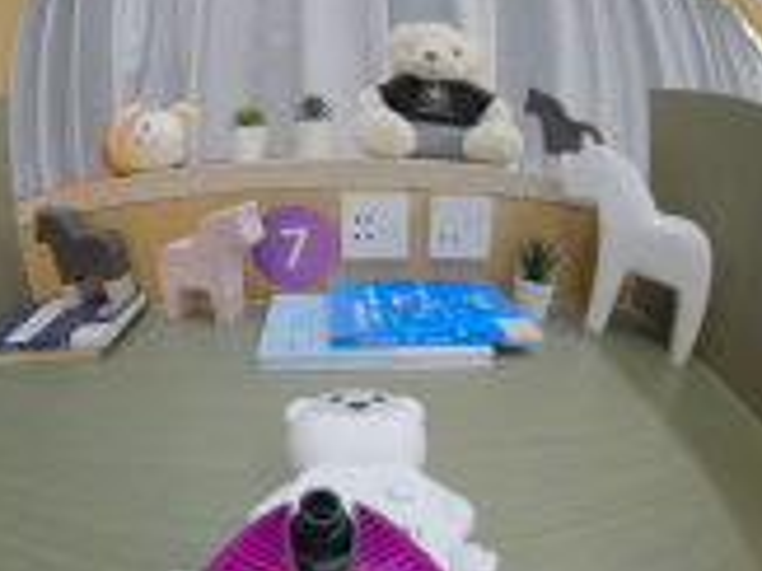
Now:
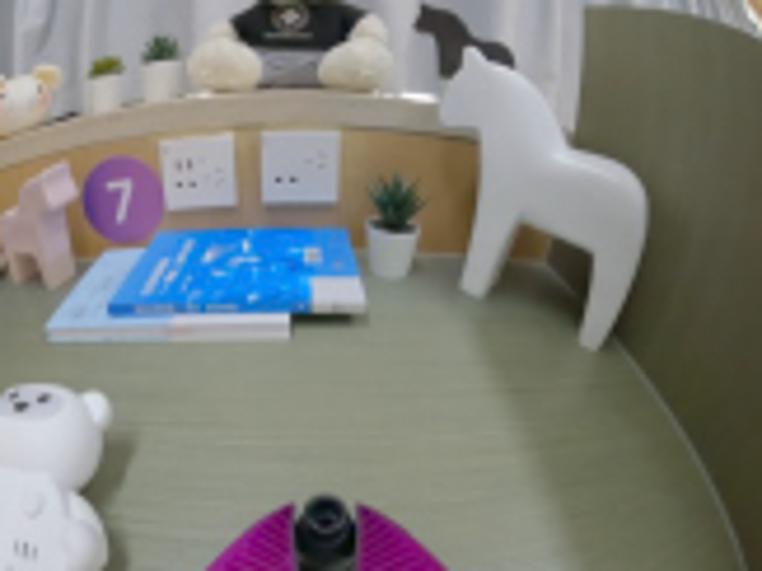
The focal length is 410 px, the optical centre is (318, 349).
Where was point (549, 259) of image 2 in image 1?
[632, 302]
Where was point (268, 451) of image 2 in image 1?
[525, 442]
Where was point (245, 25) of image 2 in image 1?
[394, 97]
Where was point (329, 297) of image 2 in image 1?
[517, 333]
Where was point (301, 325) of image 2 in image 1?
[496, 355]
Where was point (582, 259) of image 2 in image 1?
[666, 297]
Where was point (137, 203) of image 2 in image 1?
[311, 251]
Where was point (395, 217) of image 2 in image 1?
[538, 271]
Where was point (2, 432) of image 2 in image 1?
[339, 431]
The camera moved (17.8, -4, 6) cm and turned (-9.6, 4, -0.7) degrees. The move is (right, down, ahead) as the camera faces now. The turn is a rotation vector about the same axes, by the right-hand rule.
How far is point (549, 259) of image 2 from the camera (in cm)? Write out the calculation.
Same point in image 1: (632, 302)
Lens distortion: too large to triangulate
Depth by eye ≈ 50.0 cm
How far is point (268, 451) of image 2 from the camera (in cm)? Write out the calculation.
Same point in image 1: (525, 442)
Lens distortion: too large to triangulate
Depth by eye ≈ 25.8 cm
